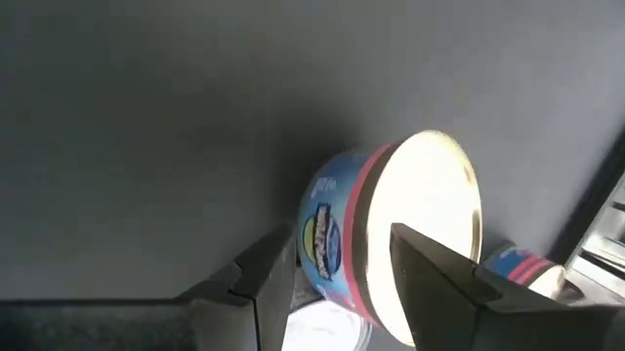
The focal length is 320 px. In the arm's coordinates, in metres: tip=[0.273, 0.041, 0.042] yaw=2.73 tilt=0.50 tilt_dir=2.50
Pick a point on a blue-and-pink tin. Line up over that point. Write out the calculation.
Blue-and-pink tin: pixel (344, 224)
Where the gripper would land: (327, 211)
Offset right in the picture ≈ 0.004 m
Offset up in the picture ≈ -0.004 m
Picture right, in the arm's axes = (cos(yaw), sin(yaw)) = (cos(2.73), sin(2.73)) = (-0.916, 0.400)
Picture up, in the arm's axes = (-sin(yaw), cos(yaw)) = (-0.400, -0.916)
Move = offset right × picture right + offset up × picture up = 0.004 × (-0.916, 0.400) + (-0.004) × (-0.400, -0.916) = (-0.002, 0.005) m
Goal = tip + move = (0.273, 0.041) + (-0.002, 0.005) = (0.271, 0.046) m
Distance to move = √((-0.002)² + 0.005²) = 0.005 m
Lined up before moving (within 0.02 m)? 0.005 < 0.02, so yes
